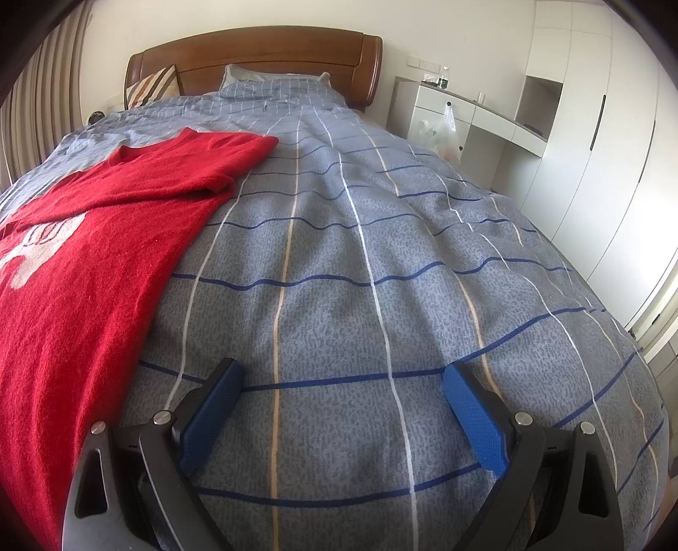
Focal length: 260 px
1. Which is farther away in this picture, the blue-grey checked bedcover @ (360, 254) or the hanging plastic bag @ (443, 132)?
The hanging plastic bag.
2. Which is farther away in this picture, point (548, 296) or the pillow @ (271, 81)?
The pillow @ (271, 81).
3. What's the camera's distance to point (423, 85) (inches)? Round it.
43 in.
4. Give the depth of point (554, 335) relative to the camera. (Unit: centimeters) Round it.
9 cm.
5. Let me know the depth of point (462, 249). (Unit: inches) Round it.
6 in.
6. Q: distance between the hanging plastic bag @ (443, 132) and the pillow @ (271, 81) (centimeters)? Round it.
103 cm.
